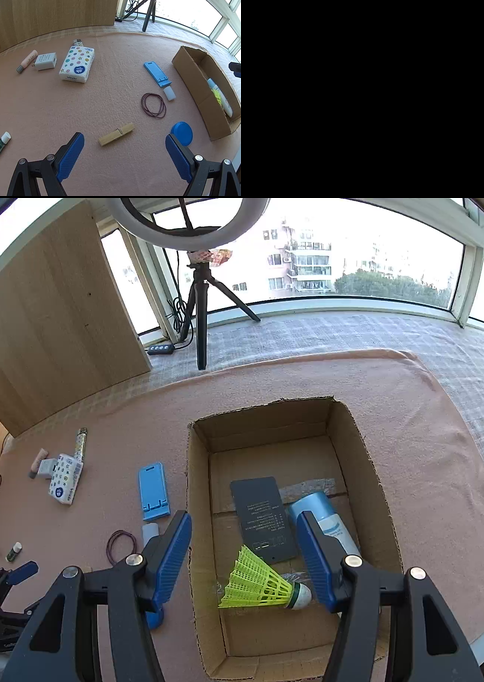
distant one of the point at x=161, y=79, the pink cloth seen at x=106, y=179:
the point at x=161, y=79
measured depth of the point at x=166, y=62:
301 millimetres
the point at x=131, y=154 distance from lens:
162 millimetres
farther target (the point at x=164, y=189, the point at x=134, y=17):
the point at x=134, y=17
